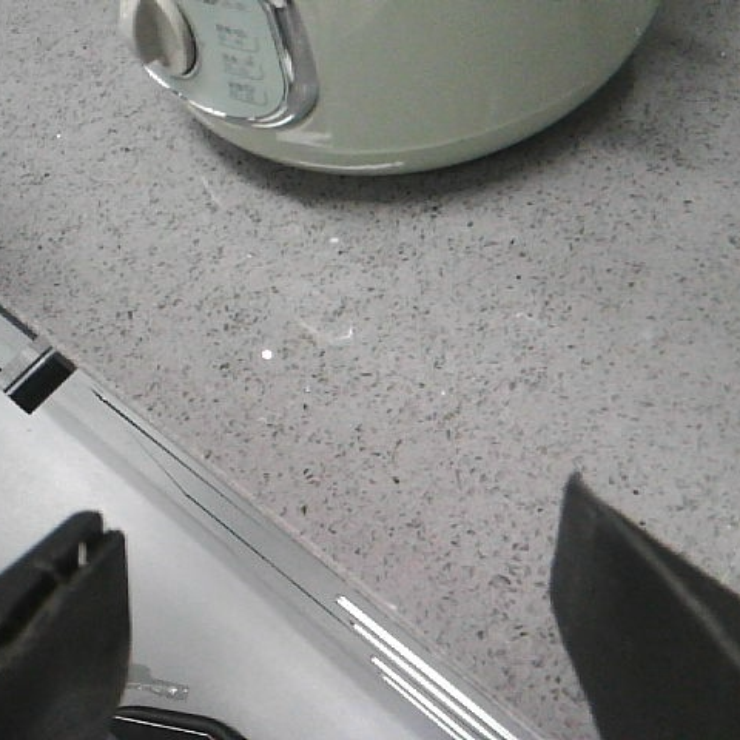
need the TCP aimed at the large round cream-white cooker pot seen at [336, 85], camera frame up or down? up
How far should the end effector advance along its axis to be level with the large round cream-white cooker pot seen at [336, 85] in mm? Leave out the unit. 208
